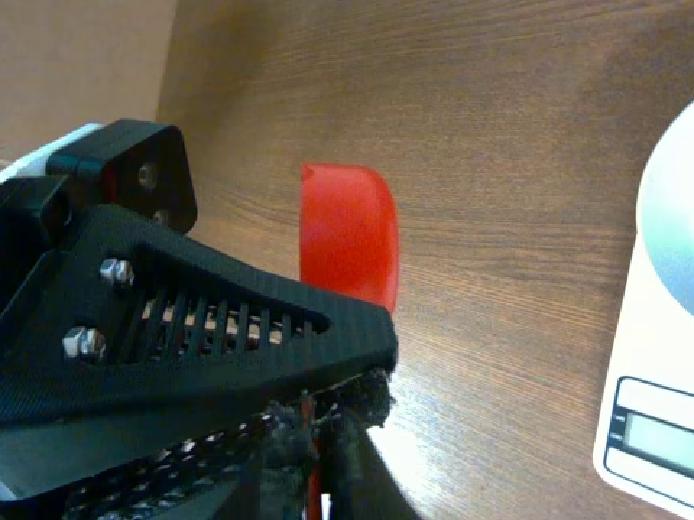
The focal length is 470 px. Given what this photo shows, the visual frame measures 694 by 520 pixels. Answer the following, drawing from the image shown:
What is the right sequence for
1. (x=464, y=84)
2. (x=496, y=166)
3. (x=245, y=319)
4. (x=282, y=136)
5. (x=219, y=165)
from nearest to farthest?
(x=245, y=319) < (x=496, y=166) < (x=464, y=84) < (x=282, y=136) < (x=219, y=165)

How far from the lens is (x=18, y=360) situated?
7.4 centimetres

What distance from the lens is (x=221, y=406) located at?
8.7 cm

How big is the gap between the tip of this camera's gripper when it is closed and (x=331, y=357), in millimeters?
15

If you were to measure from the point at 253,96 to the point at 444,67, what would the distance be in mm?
281

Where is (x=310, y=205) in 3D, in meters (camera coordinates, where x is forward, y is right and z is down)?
(0.125, -0.010, -0.014)

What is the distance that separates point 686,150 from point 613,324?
0.114m

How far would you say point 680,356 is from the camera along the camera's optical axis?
23.9cm

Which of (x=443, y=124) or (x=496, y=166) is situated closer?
(x=496, y=166)

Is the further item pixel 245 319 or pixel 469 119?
pixel 469 119

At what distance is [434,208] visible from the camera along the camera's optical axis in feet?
1.242

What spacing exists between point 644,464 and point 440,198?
0.707 feet

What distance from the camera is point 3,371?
0.237 ft

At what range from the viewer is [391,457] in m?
0.379

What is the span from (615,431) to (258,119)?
0.482 meters

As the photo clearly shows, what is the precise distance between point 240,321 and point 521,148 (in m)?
0.287

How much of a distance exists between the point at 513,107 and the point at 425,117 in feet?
0.252

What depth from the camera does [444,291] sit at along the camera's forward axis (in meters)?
0.363

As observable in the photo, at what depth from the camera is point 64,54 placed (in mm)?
680

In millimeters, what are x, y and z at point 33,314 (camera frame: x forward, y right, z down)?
(82, -57, 10)

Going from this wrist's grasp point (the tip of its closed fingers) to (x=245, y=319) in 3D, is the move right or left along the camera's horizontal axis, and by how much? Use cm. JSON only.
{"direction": "left", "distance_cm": 1.8}

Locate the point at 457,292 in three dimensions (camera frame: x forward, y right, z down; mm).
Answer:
(355, 82, 24)

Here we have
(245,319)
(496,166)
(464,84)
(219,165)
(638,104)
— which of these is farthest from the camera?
(219,165)

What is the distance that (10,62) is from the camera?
63.8cm

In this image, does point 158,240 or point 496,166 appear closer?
point 158,240

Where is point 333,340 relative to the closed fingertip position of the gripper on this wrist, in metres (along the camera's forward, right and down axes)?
(0.005, 0.002, -0.018)

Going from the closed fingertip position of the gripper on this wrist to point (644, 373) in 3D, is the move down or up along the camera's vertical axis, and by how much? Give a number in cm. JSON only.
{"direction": "down", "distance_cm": 2.4}
